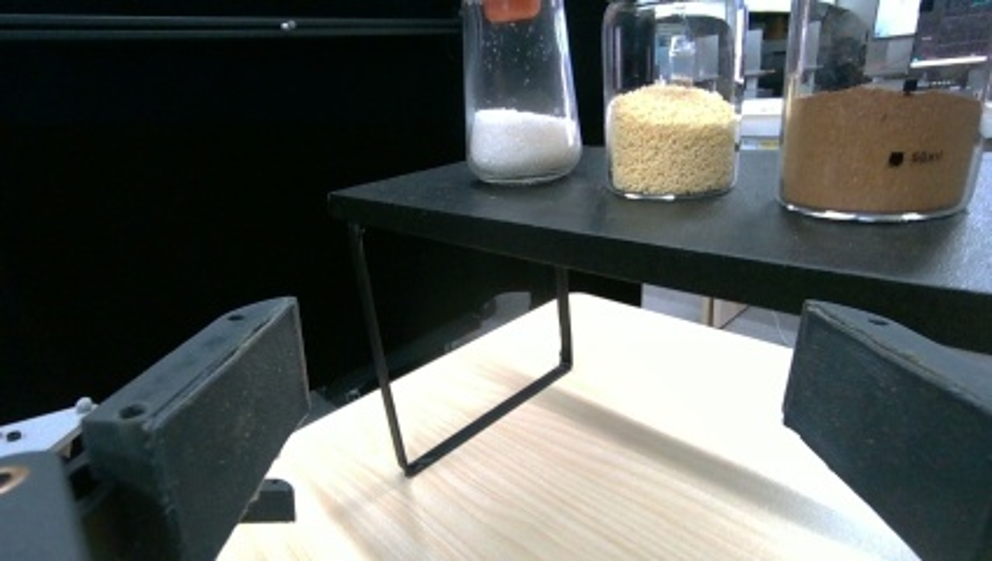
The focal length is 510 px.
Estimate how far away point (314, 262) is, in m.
1.287
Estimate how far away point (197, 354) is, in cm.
7.2
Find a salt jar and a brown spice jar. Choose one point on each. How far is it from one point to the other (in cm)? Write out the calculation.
Salt jar: pixel (522, 113), depth ≈ 26.8 cm
Brown spice jar: pixel (880, 146), depth ≈ 15.9 cm
Difference across the image ≈ 11.7 cm
Depth difference = 26.8 - 15.9 = 10.9 cm
Distance = √(difference across the image² + depth difference²) = √(11.7² + 10.9²) = 16.0 cm
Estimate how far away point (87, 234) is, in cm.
97.8
